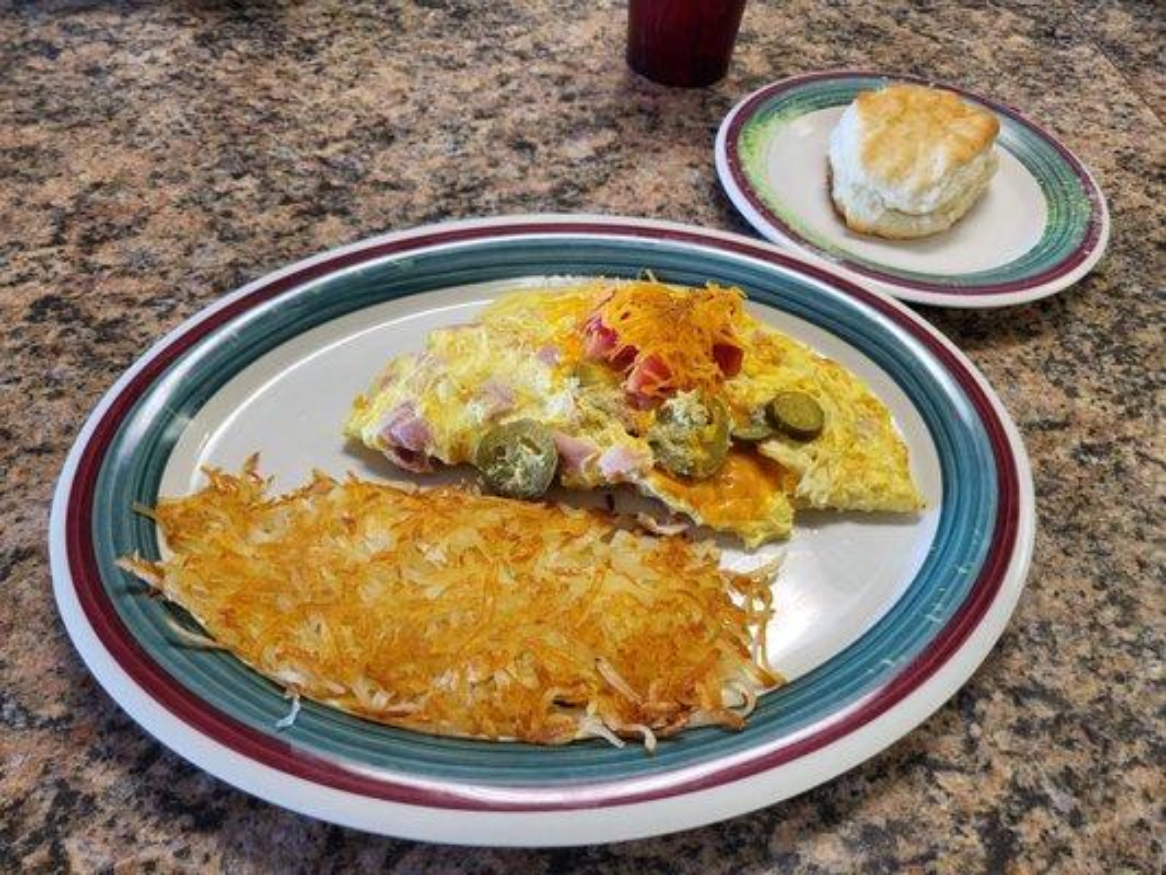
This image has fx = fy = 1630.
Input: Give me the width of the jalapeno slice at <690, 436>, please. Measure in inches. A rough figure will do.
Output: 1 inch
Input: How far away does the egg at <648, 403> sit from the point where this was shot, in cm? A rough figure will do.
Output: 57 centimetres
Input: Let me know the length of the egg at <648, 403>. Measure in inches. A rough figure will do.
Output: 7 inches
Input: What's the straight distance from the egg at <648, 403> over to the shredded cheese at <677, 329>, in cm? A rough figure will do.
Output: 3 centimetres
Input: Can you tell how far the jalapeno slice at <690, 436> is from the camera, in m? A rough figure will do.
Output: 0.56 metres
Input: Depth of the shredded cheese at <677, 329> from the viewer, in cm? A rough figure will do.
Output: 57 centimetres
